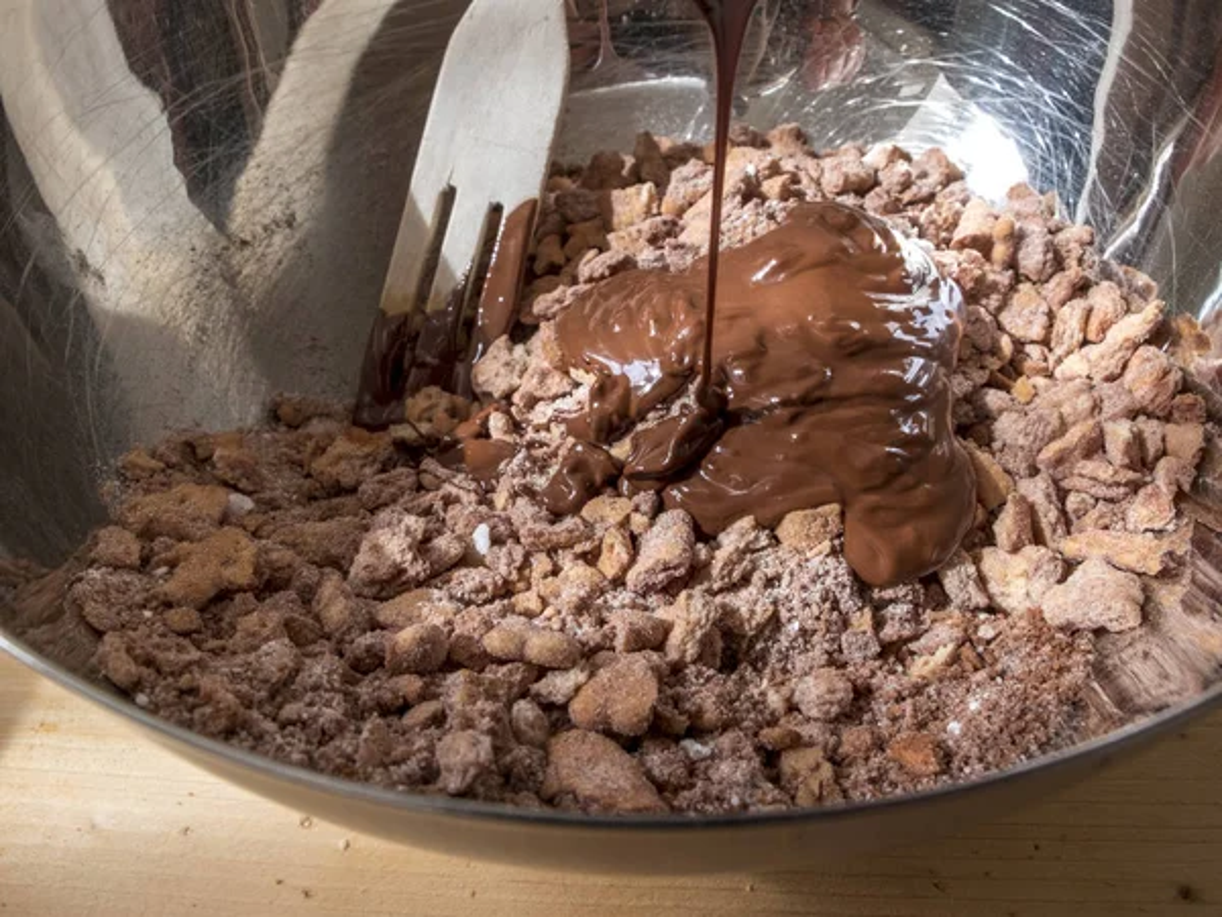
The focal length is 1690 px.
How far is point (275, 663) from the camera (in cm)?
39.5
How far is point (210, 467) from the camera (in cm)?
46.8
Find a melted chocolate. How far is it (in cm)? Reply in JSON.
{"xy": [793, 388], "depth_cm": 45.0}
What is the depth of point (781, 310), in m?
0.460
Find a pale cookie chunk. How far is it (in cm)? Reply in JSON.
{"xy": [1121, 551], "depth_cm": 44.1}
